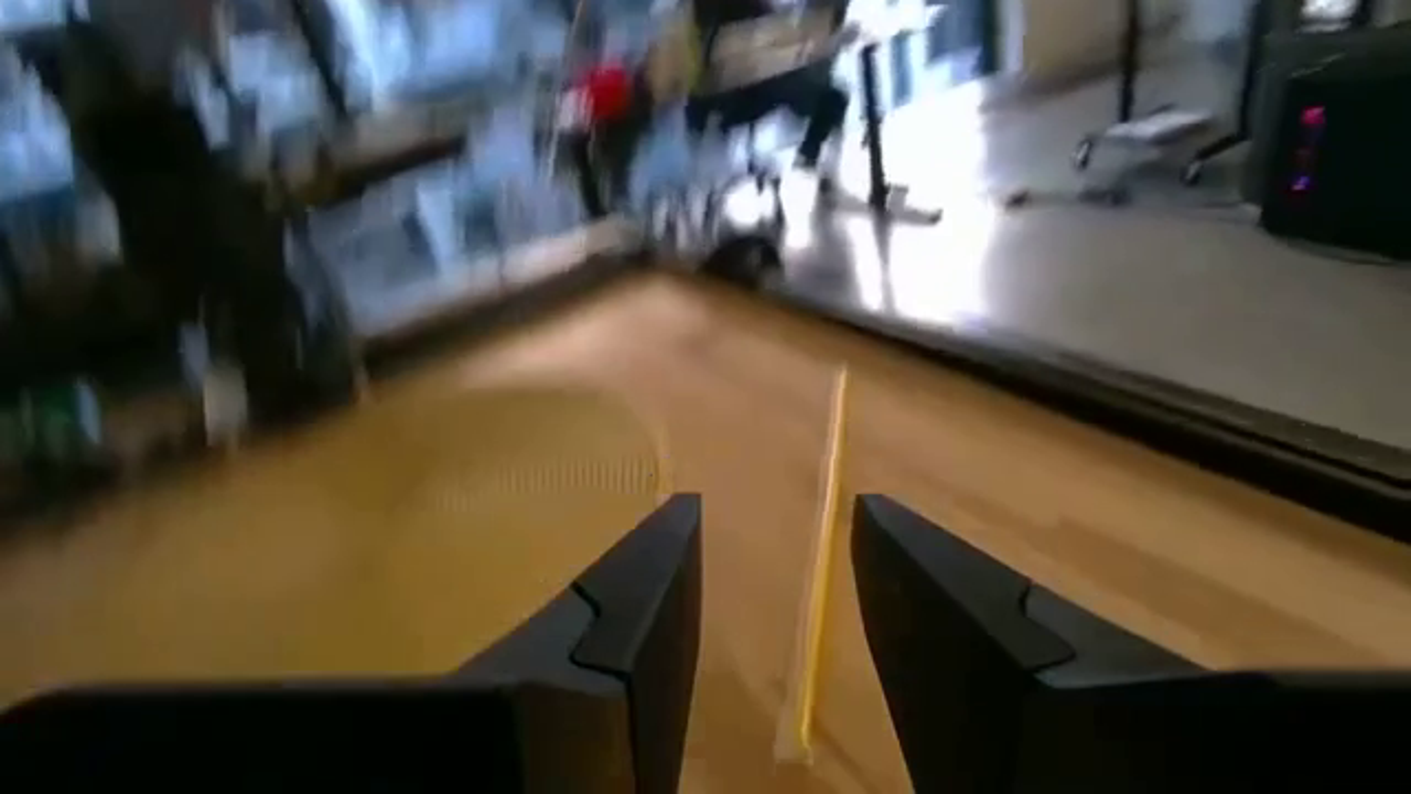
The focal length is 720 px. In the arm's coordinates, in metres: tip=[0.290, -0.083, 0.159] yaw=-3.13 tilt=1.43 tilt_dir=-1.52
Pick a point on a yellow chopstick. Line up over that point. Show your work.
Yellow chopstick: at (816, 554)
Where the gripper would land: below the picture
Offset right in the picture: about 0.000 m
Offset up in the picture: about 0.173 m
Picture right, in the arm's axes = (cos(yaw), sin(yaw)) = (cos(-3.13), sin(-3.13)) = (-1.000, -0.012)
Picture up, in the arm's axes = (-sin(yaw), cos(yaw)) = (0.012, -1.000)
Move = offset right * picture right + offset up * picture up = 0.000 * (-1.000, -0.012) + 0.173 * (0.012, -1.000) = (0.002, -0.173) m
Target = tip + move = (0.290, -0.083) + (0.002, -0.173) = (0.292, -0.256) m
Distance to move = sqrt(0.002^2 + (-0.173)^2) = 0.173 m
Lined up already (within 0.02 m)? 0.173 >= 0.02, so no
